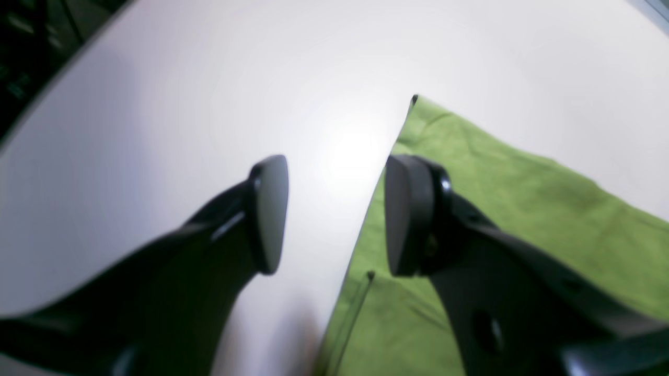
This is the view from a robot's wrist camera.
How far off is point (292, 273) from whoever took this picture in cm?
21.0 cm

If you stretched a string from point (627, 186) straight to the T-shirt at (522, 209), how long would it be in cm?
12.0 cm

How far is the T-shirt at (522, 209) from where the picture was taken in cm?
24.8 cm

So how far is point (419, 188) from point (350, 256) in cm?
14.3 cm

